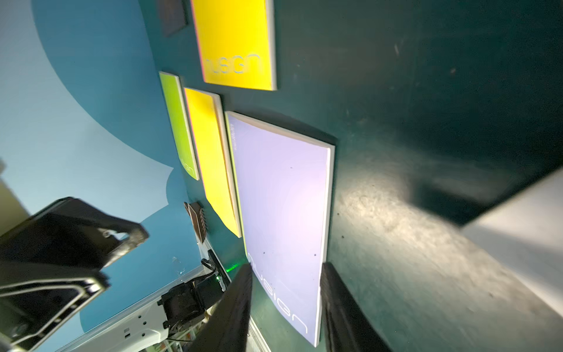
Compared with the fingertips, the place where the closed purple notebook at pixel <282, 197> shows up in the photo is higher.
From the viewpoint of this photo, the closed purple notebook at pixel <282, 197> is 17.8 cm away.
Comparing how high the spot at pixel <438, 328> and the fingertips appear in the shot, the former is lower.
